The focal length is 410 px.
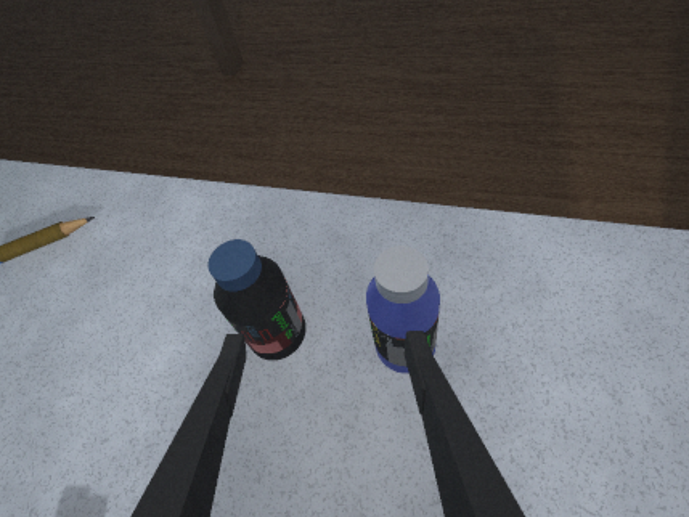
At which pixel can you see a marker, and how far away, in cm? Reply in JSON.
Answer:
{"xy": [32, 241], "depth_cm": 41.3}

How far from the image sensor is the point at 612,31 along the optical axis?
4.912ft

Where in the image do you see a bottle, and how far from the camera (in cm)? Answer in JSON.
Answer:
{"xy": [402, 304], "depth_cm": 23.6}

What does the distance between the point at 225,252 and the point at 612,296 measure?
0.283 m

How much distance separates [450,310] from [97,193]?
0.409 metres

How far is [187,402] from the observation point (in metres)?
0.318

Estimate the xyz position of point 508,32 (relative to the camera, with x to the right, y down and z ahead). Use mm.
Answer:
(648, -906, 1584)

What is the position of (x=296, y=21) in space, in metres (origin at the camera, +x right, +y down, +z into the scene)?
(-0.240, -1.153, 1.881)

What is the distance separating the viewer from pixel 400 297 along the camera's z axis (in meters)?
0.229

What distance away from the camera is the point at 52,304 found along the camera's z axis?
15.11 inches

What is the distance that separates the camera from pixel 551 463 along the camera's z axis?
270mm

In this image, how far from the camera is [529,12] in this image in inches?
64.86

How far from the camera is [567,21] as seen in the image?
1.571m

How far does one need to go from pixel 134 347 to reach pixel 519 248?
33.3 centimetres

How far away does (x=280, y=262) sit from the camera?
1.233ft
